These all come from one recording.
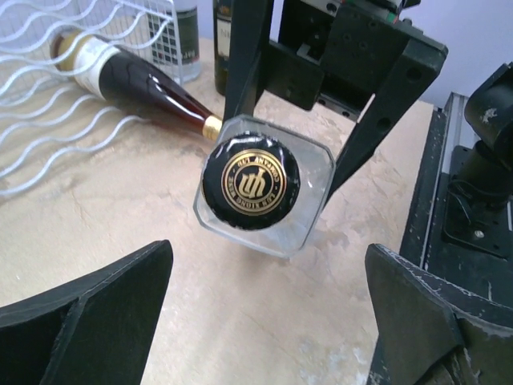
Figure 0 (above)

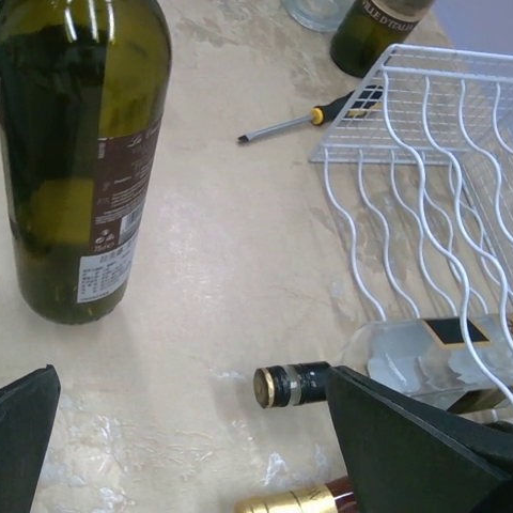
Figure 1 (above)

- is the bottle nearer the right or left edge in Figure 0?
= left
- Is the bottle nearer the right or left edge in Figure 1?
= left
